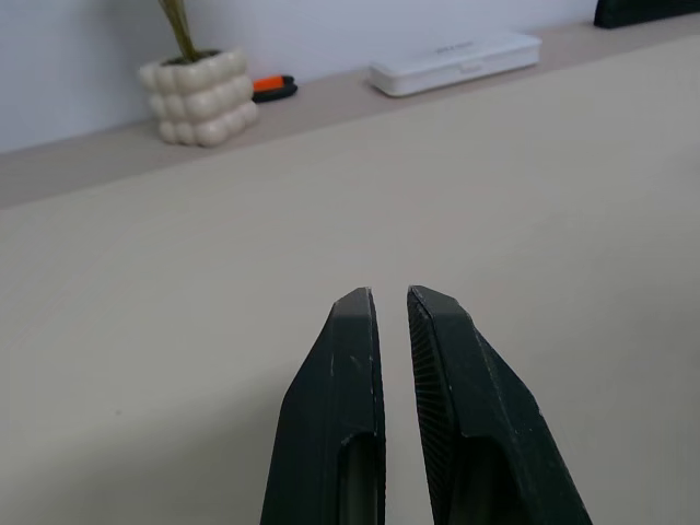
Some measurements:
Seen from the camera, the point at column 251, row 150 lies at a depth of 40.9 centimetres.
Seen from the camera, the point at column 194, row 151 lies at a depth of 42.7 centimetres.
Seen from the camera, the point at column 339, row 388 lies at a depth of 6.4 centimetres.
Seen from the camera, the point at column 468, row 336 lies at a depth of 7.2 centimetres.
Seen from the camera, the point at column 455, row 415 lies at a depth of 6.1 centimetres.
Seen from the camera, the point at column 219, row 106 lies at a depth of 42.6 centimetres.
